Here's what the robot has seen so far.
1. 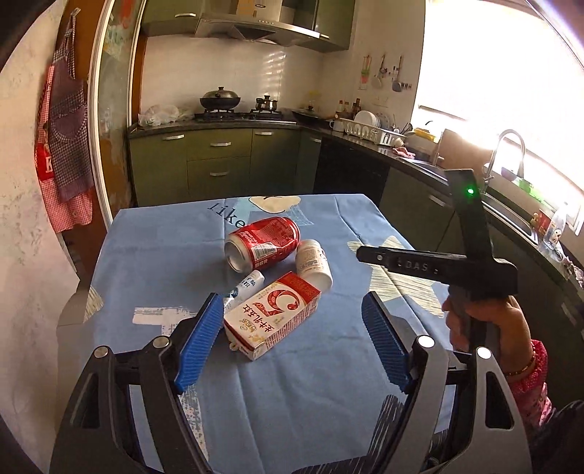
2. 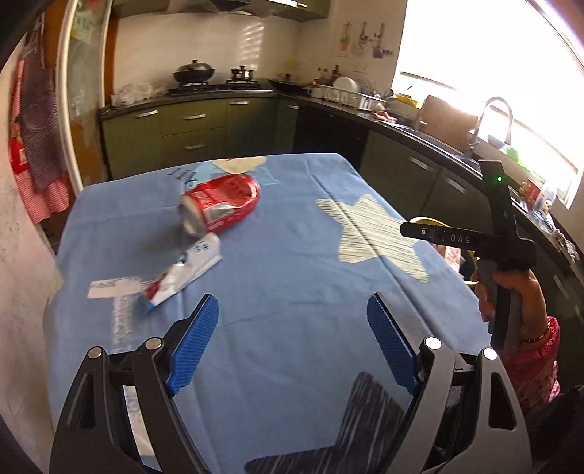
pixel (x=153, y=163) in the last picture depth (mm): 1280
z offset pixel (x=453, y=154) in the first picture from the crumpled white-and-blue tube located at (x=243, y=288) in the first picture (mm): 794
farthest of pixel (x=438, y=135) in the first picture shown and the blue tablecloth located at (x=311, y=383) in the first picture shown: pixel (x=438, y=135) in the first picture shown
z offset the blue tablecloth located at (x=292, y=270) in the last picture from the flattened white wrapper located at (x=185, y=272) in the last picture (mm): 53
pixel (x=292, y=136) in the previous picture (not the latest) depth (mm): 1622
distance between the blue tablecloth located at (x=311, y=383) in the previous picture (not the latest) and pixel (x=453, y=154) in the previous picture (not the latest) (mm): 1507
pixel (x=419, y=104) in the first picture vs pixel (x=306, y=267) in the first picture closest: pixel (x=306, y=267) in the first picture
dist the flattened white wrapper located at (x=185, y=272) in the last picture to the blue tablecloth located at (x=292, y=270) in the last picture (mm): 128
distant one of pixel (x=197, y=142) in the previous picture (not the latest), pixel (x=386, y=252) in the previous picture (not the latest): pixel (x=197, y=142) in the previous picture (not the latest)
